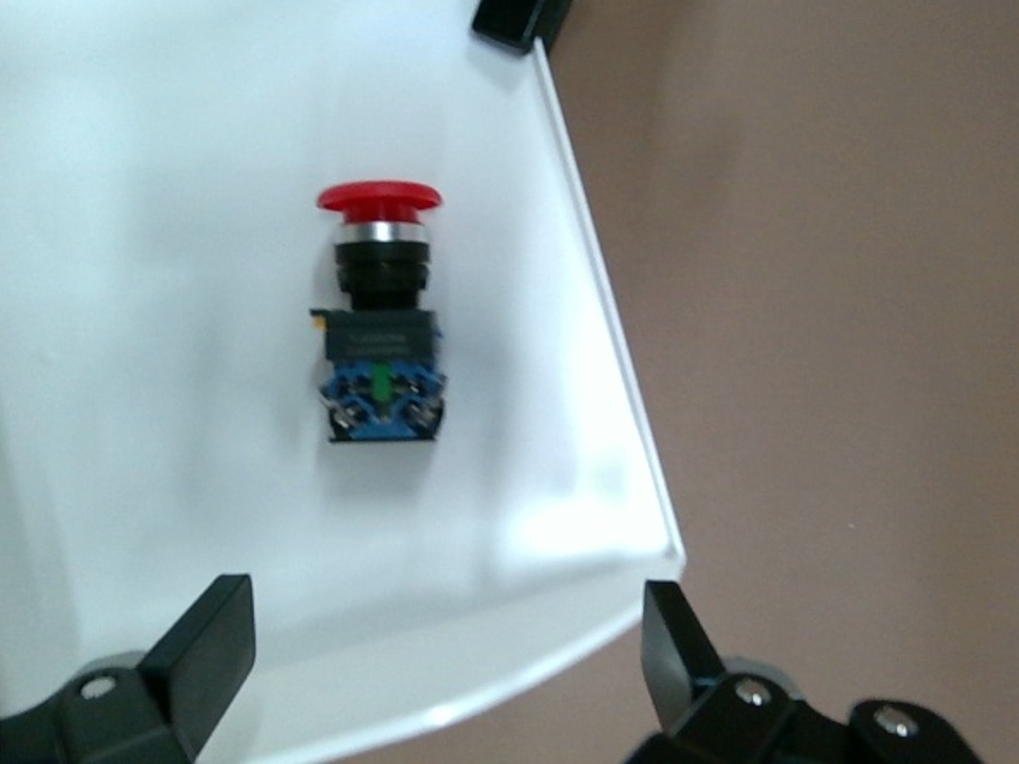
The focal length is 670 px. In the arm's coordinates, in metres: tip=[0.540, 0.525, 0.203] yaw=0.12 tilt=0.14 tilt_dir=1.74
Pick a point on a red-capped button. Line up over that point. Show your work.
Red-capped button: pixel (366, 201)
Where the gripper would land: (468, 525)
Offset right in the image ≈ -0.029 m
Offset up in the image ≈ 0.109 m
Image right, in the arm's axes = (cos(yaw), sin(yaw)) = (cos(0.12), sin(0.12)) = (0.993, 0.120)
Image up, in the arm's axes = (-sin(yaw), cos(yaw)) = (-0.120, 0.993)
Move = offset right × image right + offset up × image up = -0.029 × (0.993, 0.120) + 0.109 × (-0.120, 0.993) = (-0.042, 0.105) m
New position = tip + move = (0.540, 0.525) + (-0.042, 0.105) = (0.498, 0.630) m
Length of the move = √((-0.042)² + 0.105²) = 0.113 m
Lined up already (within 0.02 m)? 0.113 ≥ 0.02, so no
